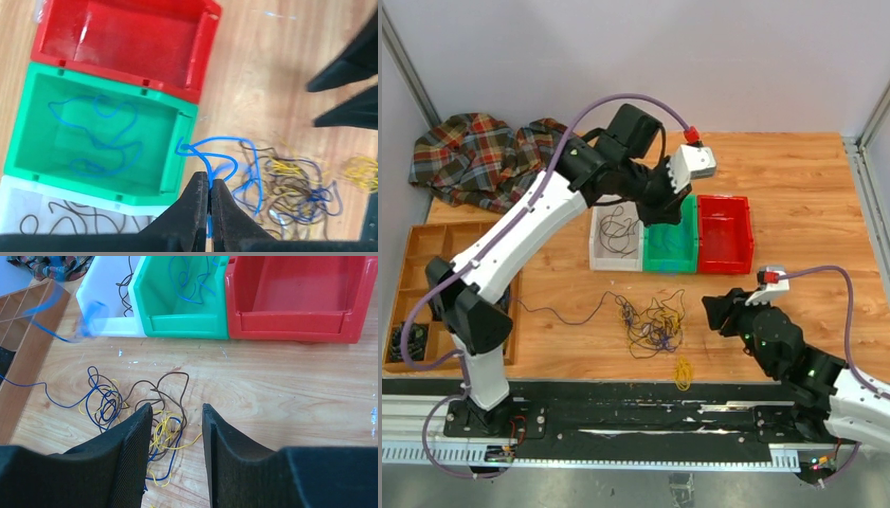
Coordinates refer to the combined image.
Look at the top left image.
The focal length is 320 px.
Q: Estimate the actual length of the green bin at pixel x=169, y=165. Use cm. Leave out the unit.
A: 17.6
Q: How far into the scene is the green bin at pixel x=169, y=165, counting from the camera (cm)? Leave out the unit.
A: 36.5
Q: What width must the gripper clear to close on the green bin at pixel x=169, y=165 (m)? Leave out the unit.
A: 0.118
